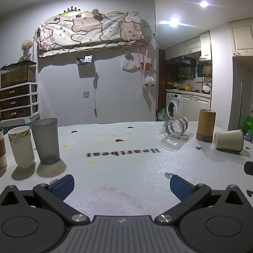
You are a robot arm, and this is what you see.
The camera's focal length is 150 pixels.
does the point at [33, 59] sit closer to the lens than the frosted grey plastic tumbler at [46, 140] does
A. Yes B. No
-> B
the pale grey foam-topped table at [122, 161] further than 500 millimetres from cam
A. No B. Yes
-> A
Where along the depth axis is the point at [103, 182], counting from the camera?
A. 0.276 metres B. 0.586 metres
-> A
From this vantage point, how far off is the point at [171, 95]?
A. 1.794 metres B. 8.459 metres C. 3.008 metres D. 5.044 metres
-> C
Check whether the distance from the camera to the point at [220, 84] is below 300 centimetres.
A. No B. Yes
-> B
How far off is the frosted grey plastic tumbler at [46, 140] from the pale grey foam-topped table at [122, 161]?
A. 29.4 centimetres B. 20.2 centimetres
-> B
